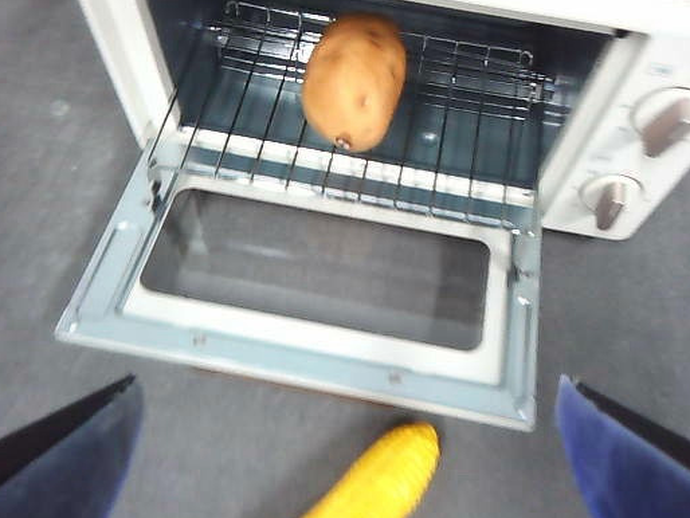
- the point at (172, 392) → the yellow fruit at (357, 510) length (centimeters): 14.9
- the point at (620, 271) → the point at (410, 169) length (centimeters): 18.0
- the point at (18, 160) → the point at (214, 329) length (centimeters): 23.6
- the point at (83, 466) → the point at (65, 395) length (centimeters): 35.0
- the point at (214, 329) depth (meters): 0.377
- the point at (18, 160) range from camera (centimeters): 48.3
